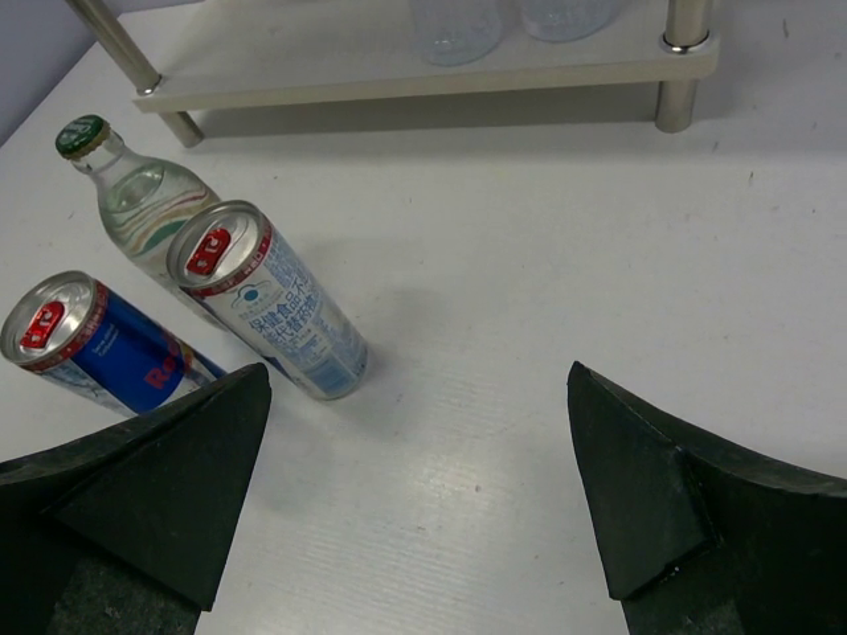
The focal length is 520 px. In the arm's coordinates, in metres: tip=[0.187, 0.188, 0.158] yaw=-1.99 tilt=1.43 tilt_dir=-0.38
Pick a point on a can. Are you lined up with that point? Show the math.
Can: at (72, 331)
Spot straight below the gripper: (510, 498)
Offset right in the picture ≈ -0.176 m
Offset up in the picture ≈ 0.055 m
Picture right, in the arm's axes = (cos(yaw), sin(yaw)) = (cos(-1.99), sin(-1.99)) = (-0.407, -0.913)
Picture up, in the arm's axes = (-sin(yaw), cos(yaw)) = (0.913, -0.407)
Move = offset right × picture right + offset up × picture up = -0.176 × (-0.407, -0.913) + 0.055 × (0.913, -0.407) = (0.122, 0.138) m
New position = tip + move = (0.187, 0.188) + (0.122, 0.138) = (0.309, 0.326) m
Distance to move = √(0.122² + 0.138²) = 0.184 m
Lined up (within 0.02 m)? 0.184 ≥ 0.02, so no
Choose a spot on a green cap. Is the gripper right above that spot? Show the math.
Green cap: at (86, 131)
Spot straight below the gripper: (510, 498)
Offset right in the picture ≈ -0.172 m
Offset up in the picture ≈ 0.149 m
Picture right, in the arm's axes = (cos(yaw), sin(yaw)) = (cos(-1.99), sin(-1.99)) = (-0.407, -0.913)
Picture up, in the arm's axes = (-sin(yaw), cos(yaw)) = (0.913, -0.407)
Move = offset right × picture right + offset up × picture up = -0.172 × (-0.407, -0.913) + 0.149 × (0.913, -0.407) = (0.206, 0.096) m
New position = tip + move = (0.187, 0.188) + (0.206, 0.096) = (0.393, 0.284) m
Distance to move = √(0.206² + 0.096²) = 0.227 m
Lined up (within 0.02 m)? 0.227 ≥ 0.02, so no
